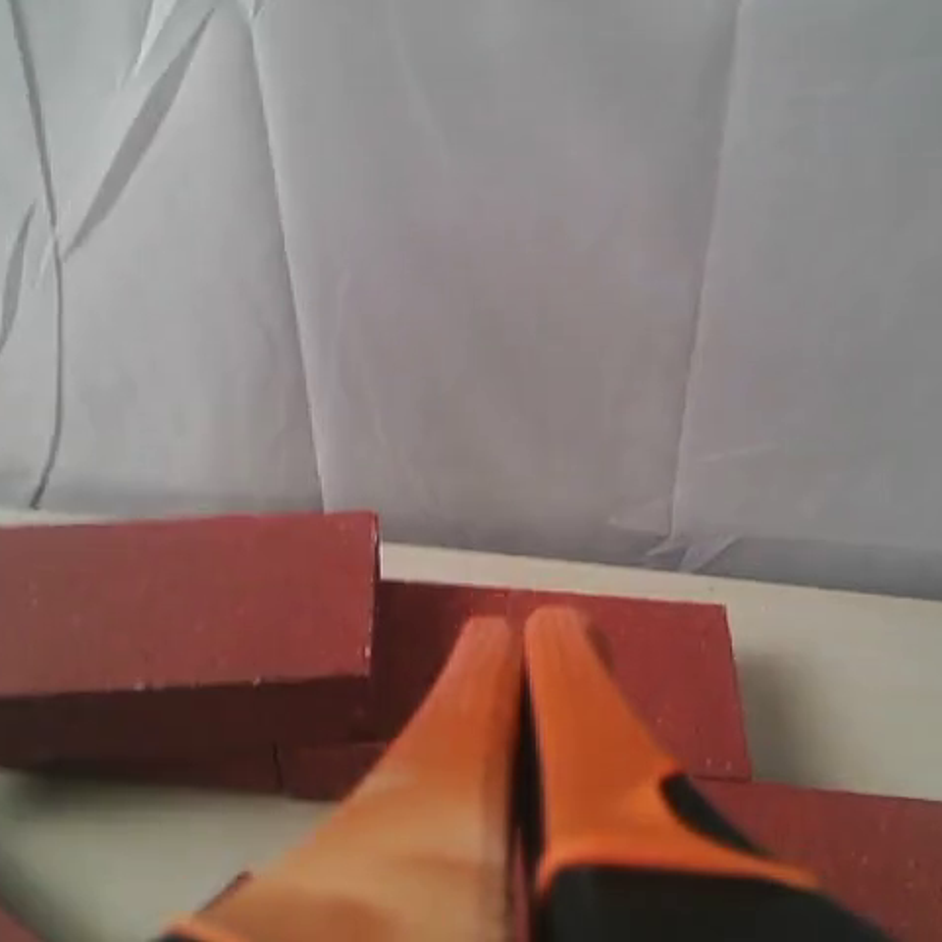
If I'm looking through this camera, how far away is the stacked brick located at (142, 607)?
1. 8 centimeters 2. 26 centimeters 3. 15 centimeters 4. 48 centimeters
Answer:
4.
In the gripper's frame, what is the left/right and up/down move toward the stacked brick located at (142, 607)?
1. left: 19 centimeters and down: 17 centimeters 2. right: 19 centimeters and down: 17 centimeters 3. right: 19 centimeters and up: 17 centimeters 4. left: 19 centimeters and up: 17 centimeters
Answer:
1.
